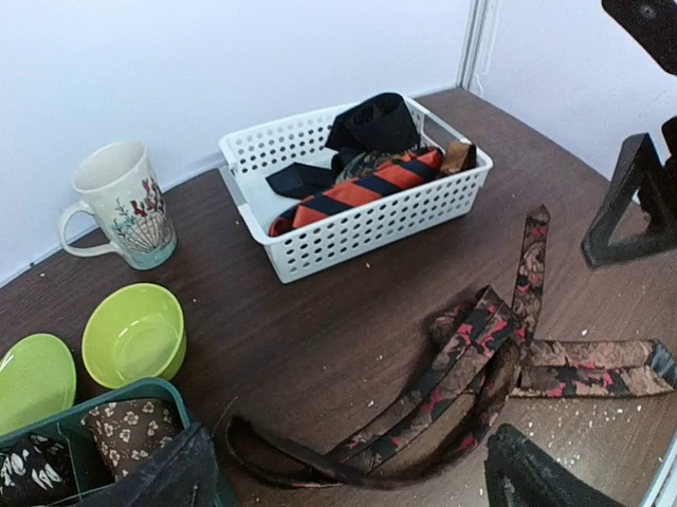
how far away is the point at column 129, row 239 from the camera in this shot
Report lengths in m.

0.35

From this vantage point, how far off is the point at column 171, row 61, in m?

0.39

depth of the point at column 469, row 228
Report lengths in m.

0.45

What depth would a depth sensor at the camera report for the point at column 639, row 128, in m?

0.50

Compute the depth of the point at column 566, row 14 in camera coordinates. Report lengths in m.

0.50

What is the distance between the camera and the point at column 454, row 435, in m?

0.29

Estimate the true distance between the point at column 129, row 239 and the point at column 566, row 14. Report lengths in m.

0.85

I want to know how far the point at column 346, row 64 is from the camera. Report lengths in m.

0.57

